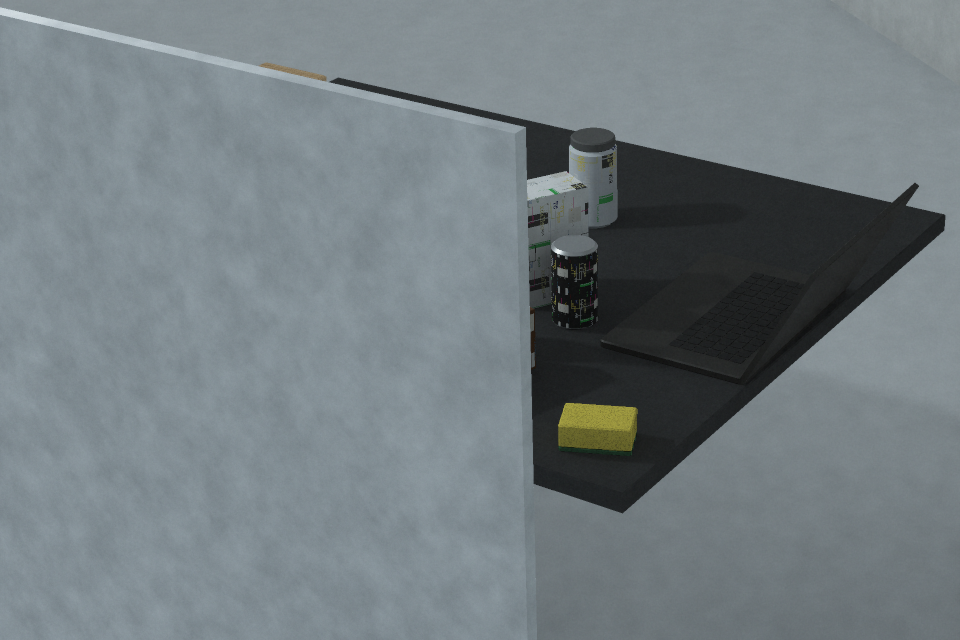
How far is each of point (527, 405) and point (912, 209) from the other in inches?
47.50

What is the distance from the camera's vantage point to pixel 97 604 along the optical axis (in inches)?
115.61

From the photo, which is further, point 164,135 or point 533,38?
point 533,38

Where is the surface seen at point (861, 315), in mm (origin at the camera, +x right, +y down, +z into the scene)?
(905, -11, 5012)

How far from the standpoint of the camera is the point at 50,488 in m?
2.89

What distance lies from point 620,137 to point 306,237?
12.162ft

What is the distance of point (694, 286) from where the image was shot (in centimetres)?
308.0

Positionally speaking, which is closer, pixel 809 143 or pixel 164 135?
pixel 164 135

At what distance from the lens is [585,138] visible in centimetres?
325.1

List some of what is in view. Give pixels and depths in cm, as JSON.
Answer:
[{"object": "jar", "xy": [596, 172], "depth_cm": 324.9}]

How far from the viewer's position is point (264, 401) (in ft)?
8.41

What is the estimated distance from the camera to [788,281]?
308.3 cm

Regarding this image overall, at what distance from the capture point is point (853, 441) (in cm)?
449.5

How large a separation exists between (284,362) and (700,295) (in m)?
0.78

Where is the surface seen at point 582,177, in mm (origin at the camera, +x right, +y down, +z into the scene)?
(158, -220, 3257)

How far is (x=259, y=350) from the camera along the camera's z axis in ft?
8.31

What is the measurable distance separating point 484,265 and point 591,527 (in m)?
2.02

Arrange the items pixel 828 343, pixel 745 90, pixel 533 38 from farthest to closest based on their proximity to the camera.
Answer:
pixel 533 38
pixel 745 90
pixel 828 343
